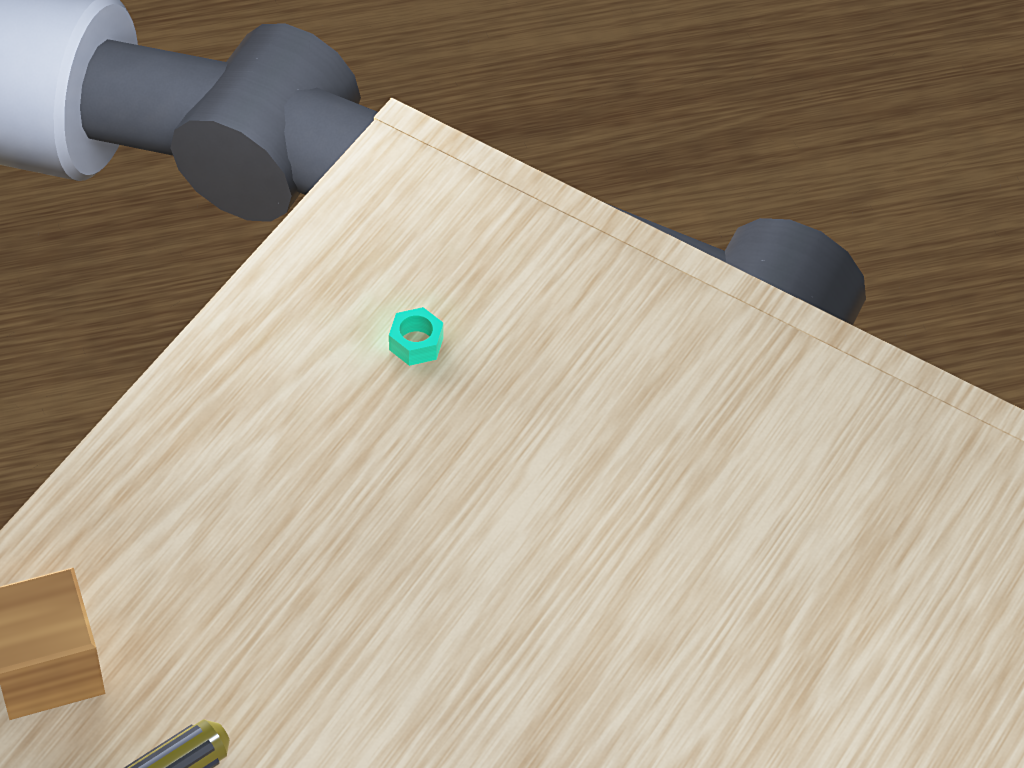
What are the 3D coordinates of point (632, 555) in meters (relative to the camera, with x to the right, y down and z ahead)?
(0.030, 0.042, 0.638)

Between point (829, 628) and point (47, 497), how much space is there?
7.71 inches

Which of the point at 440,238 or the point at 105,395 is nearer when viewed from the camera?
the point at 440,238

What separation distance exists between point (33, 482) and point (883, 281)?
2.898ft

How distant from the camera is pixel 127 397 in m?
0.662

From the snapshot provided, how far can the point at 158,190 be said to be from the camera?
2.706m

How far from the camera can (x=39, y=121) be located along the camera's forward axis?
99.7cm

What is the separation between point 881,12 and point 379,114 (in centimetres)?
224.1

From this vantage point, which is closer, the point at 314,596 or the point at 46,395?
the point at 314,596

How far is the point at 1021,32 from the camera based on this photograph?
9.443 feet

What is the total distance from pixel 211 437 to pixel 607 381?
0.103 m

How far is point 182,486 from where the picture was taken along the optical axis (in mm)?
646

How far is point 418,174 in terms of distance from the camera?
0.710 m

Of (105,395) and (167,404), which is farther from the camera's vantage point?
(105,395)

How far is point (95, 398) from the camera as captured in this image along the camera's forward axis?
254.4 cm

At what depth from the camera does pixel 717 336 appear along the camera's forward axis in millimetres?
679

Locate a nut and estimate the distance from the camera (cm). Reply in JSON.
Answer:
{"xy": [416, 324], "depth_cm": 67.5}

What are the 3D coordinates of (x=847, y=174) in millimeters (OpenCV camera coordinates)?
(356, -223, 2746)
